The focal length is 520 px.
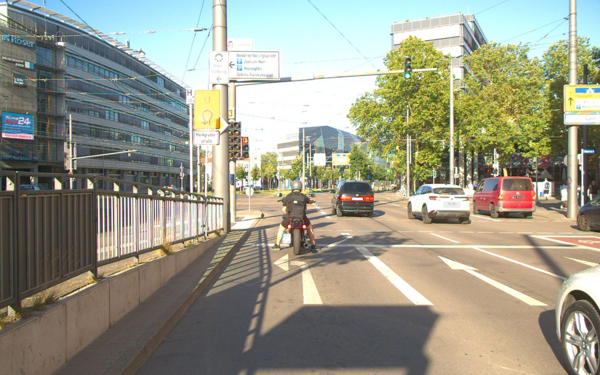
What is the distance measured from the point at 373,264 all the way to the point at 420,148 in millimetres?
65046

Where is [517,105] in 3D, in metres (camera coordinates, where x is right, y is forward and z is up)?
(29.09, 69.44, 10.46)

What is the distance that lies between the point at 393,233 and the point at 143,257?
10.6m

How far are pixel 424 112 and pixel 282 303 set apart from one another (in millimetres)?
50787

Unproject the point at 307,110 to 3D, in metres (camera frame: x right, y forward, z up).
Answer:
(0.47, 32.63, 4.62)

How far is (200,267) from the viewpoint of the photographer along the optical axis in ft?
28.5

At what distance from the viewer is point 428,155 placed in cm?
6894

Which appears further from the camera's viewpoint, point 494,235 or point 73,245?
point 494,235

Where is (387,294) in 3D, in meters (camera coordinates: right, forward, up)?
(1.23, 7.35, -1.44)

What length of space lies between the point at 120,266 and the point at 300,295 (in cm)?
248

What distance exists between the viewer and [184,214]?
9.27 metres

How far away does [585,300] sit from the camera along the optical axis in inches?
164

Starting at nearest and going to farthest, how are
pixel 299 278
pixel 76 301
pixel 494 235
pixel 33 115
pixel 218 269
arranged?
pixel 76 301 → pixel 299 278 → pixel 218 269 → pixel 494 235 → pixel 33 115

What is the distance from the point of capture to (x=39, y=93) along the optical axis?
247ft

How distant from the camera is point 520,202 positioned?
24.7m

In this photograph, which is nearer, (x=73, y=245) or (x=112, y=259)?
(x=73, y=245)

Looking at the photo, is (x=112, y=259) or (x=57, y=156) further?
(x=57, y=156)

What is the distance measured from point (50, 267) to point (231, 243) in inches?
322

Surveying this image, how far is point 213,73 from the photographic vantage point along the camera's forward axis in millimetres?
15181

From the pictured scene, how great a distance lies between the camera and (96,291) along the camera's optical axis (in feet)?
15.1

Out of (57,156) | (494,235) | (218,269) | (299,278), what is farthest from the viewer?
(57,156)

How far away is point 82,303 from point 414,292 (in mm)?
4622

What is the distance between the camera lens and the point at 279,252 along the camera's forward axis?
11699 mm
